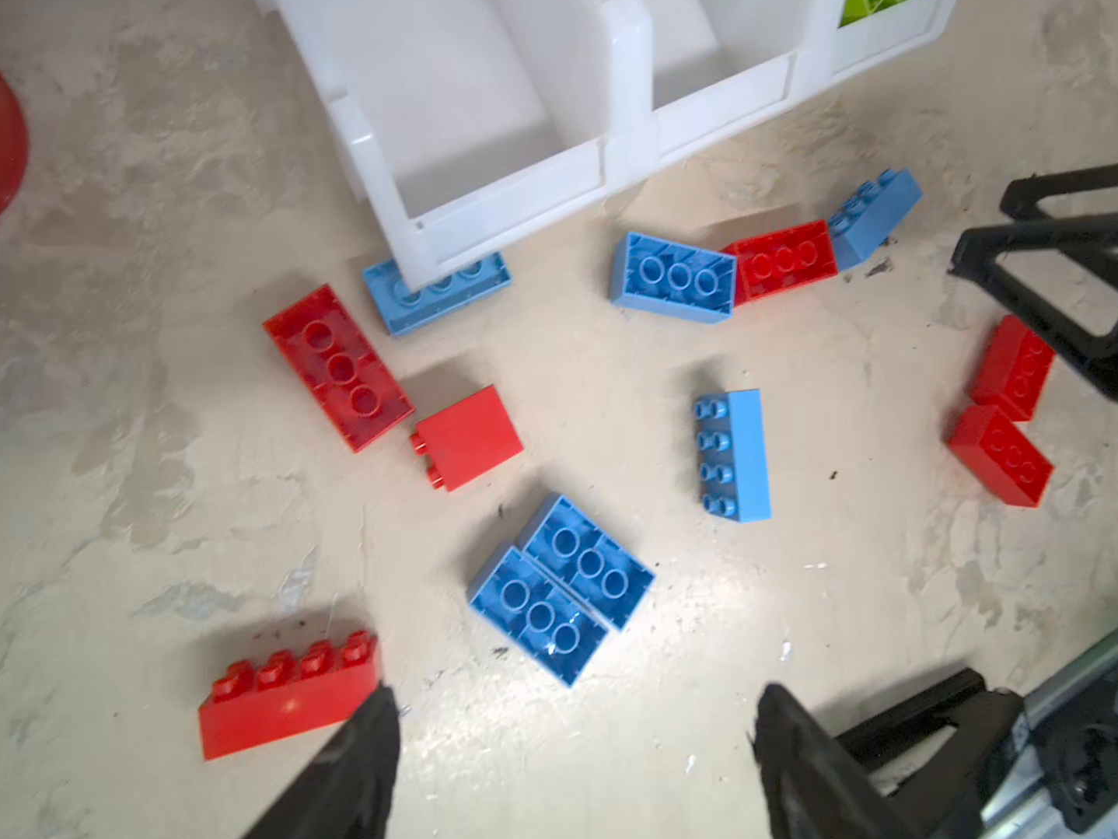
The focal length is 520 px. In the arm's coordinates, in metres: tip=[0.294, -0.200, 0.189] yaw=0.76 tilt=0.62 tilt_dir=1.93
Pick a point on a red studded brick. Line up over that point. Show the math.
Red studded brick: pixel (288, 697)
Spot straight below the gripper: (477, 552)
Gap right in the picture ≈ -0.076 m
Gap up in the picture ≈ -0.045 m
Picture right, in the arm's axes = (cos(yaw), sin(yaw)) = (cos(0.76), sin(0.76)) = (0.725, 0.689)
Picture up, in the arm's axes = (-sin(yaw), cos(yaw)) = (-0.689, 0.725)
Move = gap right · picture right + gap up · picture up = -0.076 · (0.725, 0.689) + (-0.045) · (-0.689, 0.725) = (-0.024, -0.085) m
New position = tip + move = (0.294, -0.200) + (-0.024, -0.085) = (0.270, -0.285) m
Length of the move = √((-0.024)² + (-0.085)²) = 0.088 m
Lined up before moving (within 0.02 m)? 0.088 ≥ 0.02, so no
